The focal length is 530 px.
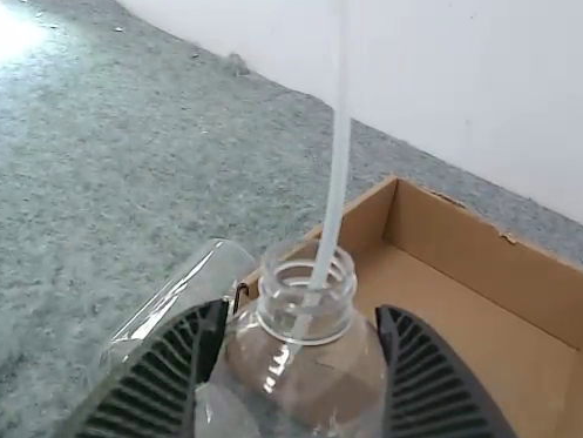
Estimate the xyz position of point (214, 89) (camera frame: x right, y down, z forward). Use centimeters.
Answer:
(-8.1, -13.5, 55.5)

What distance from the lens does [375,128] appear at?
21.49 inches

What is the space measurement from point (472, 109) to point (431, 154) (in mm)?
62

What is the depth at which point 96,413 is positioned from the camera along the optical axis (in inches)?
3.41

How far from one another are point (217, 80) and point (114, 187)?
0.232m

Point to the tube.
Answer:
(339, 159)

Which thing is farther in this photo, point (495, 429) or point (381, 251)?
point (381, 251)

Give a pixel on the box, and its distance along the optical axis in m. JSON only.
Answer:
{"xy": [492, 298], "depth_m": 0.349}

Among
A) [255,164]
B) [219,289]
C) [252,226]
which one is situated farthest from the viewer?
[255,164]

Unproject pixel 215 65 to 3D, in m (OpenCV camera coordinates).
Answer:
(-0.088, -0.177, 0.610)

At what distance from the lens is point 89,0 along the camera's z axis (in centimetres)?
71.1

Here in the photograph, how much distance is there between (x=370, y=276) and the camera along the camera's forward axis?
34.9cm

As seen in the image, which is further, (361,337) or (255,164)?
(255,164)

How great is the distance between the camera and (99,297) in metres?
0.303

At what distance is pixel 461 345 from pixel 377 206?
0.101 metres

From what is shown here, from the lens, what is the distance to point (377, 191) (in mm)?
337

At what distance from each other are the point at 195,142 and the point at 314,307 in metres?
0.372

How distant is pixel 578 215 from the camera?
46.1 centimetres

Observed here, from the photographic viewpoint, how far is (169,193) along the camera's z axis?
1.294 feet
